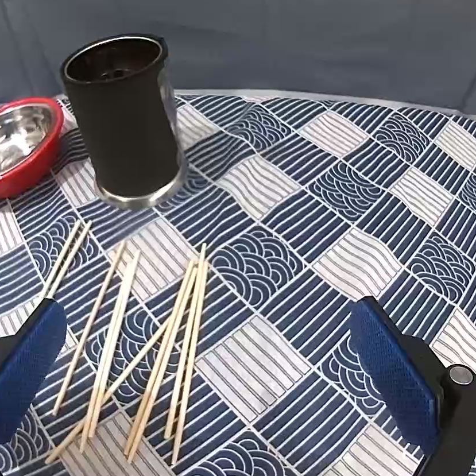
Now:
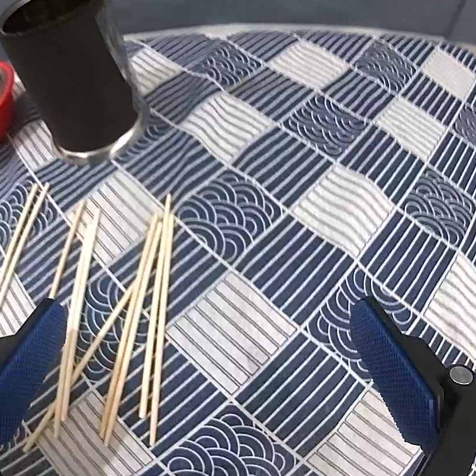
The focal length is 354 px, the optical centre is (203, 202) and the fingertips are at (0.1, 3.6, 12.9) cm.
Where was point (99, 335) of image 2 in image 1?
[132, 362]
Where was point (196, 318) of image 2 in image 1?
[222, 354]
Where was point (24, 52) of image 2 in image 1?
[86, 98]
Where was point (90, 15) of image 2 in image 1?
[152, 75]
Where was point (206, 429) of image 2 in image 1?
[224, 452]
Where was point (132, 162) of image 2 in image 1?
[172, 211]
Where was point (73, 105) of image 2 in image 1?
[123, 153]
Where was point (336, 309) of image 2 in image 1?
[346, 353]
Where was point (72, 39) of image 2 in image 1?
[131, 94]
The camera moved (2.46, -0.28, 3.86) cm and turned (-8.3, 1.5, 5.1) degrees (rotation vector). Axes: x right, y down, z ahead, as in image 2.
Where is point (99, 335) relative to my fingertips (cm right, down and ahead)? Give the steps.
Match in image 1: (132, 362)
Lens distortion: too large to triangulate
Depth by eye ~ 25.9 cm
Right of the camera ~ -8.3 cm
Down from the camera ~ 10.5 cm
Offset = (right, down, depth) - fingertips = (-8.3, 10.5, 25.9) - (0.1, 3.6, 12.9) = (-8.4, 6.9, 13.0) cm
Is that point where the fingertips would close? no
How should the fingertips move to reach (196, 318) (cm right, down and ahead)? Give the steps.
Match in image 1: (222, 354)
Lens distortion: too large to triangulate
Depth by eye ~ 26.5 cm
Right of the camera ~ -0.6 cm
Down from the camera ~ 9.0 cm
Offset = (right, down, depth) - fingertips = (-0.6, 9.0, 26.5) - (0.1, 3.6, 12.9) = (-0.7, 5.4, 13.6) cm
Is that point where the fingertips would close? no
